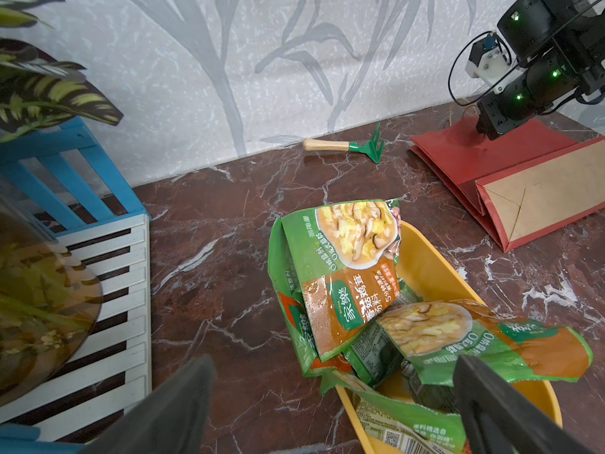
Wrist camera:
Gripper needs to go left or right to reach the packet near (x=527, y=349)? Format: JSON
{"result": "right"}
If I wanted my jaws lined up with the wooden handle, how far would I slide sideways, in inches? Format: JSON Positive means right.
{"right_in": -1.5}
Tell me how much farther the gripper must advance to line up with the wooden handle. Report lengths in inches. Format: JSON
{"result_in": 17.1}
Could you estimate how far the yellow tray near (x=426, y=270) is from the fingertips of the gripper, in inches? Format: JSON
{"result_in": 9.4}
